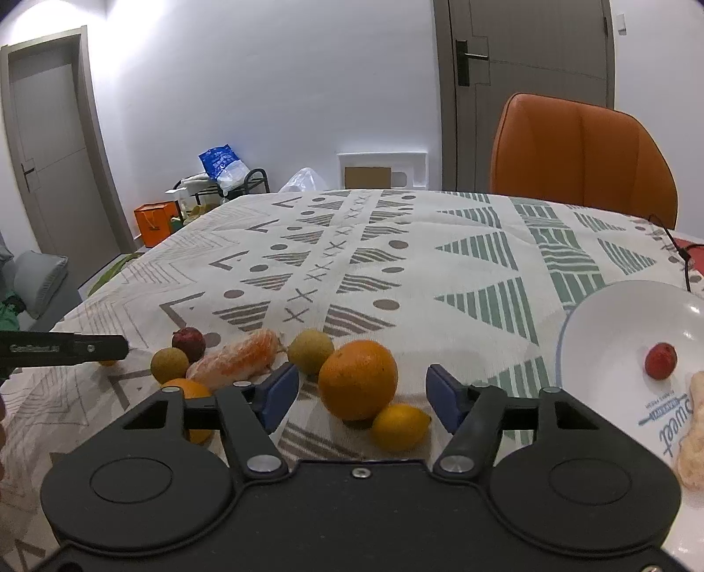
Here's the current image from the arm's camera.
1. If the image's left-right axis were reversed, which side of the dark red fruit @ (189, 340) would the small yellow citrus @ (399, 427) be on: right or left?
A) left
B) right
A
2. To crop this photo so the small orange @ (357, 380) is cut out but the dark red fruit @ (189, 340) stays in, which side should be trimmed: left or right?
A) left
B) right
B
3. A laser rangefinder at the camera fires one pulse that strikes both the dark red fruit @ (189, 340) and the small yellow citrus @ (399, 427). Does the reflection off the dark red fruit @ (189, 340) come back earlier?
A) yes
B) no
B
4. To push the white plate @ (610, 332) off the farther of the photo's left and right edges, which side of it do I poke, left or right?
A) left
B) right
B
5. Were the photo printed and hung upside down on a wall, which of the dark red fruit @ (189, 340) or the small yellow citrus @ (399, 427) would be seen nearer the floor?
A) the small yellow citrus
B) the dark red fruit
B
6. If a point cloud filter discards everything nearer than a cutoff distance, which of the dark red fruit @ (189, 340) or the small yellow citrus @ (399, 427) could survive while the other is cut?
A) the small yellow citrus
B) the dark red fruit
B
